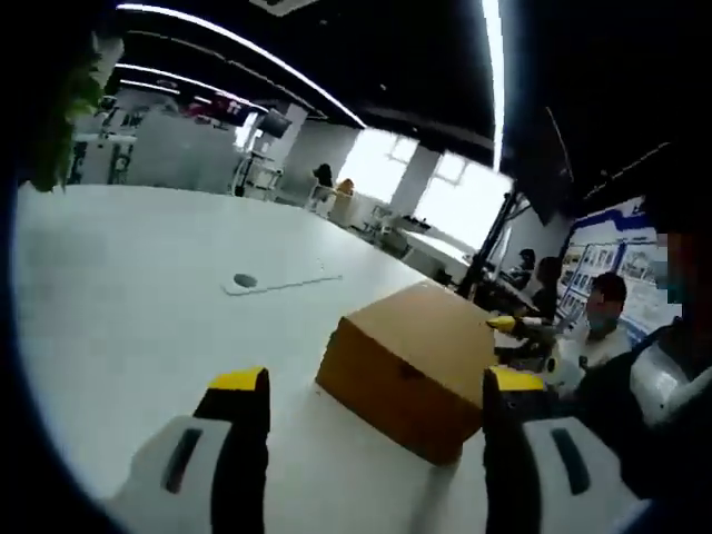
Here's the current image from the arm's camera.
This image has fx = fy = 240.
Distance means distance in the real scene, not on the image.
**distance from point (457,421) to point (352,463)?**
118 mm

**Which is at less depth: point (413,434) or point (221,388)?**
point (221,388)

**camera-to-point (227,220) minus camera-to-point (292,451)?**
436 mm

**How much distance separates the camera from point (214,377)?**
196 mm

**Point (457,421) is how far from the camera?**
193 mm

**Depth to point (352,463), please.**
181 mm

